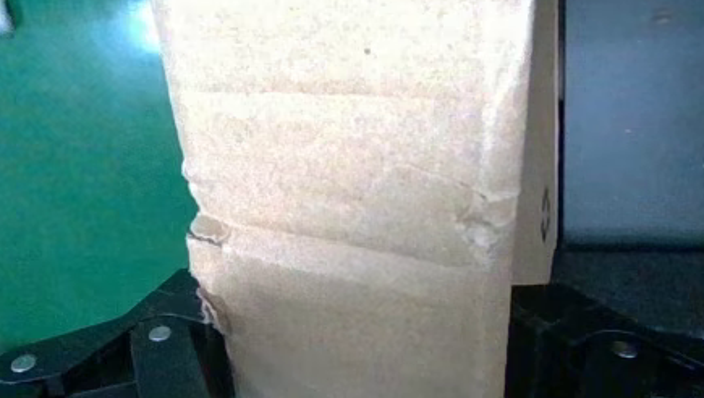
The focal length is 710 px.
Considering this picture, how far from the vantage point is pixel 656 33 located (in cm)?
38.4

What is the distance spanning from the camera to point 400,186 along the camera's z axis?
0.109m

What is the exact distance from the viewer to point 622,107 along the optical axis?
1.328 feet

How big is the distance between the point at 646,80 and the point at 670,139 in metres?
0.037

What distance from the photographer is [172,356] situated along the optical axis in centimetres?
11.7

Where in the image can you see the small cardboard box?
(363, 240)

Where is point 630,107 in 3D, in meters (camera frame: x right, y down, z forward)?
(0.151, -0.050, 0.403)

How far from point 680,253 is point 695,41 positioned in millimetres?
123

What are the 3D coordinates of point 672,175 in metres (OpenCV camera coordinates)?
(0.178, -0.013, 0.411)

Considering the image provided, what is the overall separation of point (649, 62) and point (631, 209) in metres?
0.087

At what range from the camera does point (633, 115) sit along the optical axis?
40.4cm

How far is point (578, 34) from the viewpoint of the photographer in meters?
0.396

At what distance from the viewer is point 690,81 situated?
1.277 feet

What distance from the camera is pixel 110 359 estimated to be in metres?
0.123
